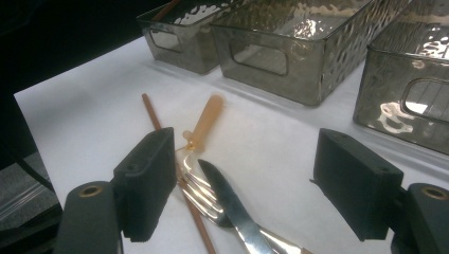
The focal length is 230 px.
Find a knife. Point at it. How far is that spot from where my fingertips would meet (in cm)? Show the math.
Where the fingertips would meet: pixel (242, 144), depth ≈ 11.2 cm
Knife: pixel (247, 227), depth ≈ 16.9 cm
Forward = object depth - fingertip depth = 16.9 - 11.2 = 5.7 cm
Right of the fingertips ≈ 0.8 cm
Down from the fingertips ≈ 6.5 cm
Straight-line distance = √(forward² + right² + down²) = √(5.7² + 0.8² + 6.5²) = 8.7 cm
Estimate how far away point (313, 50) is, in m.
0.206
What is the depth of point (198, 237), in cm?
17.3
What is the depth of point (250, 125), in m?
0.252
